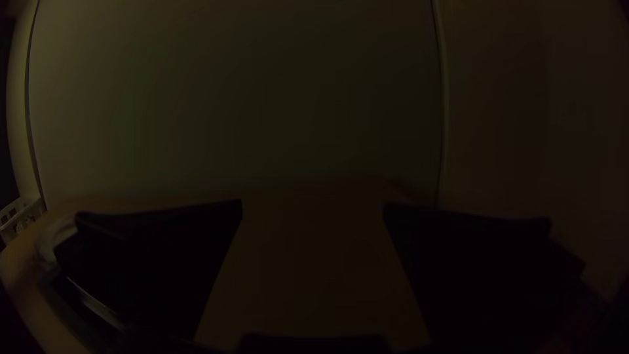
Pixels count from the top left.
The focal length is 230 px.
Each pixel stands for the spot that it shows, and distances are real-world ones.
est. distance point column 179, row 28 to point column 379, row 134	25.3 in
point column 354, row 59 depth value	22.3 in
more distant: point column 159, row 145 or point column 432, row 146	Point column 432, row 146
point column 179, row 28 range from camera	18.6 in
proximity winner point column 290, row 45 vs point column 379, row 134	Point column 290, row 45
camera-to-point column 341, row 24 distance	21.3 in
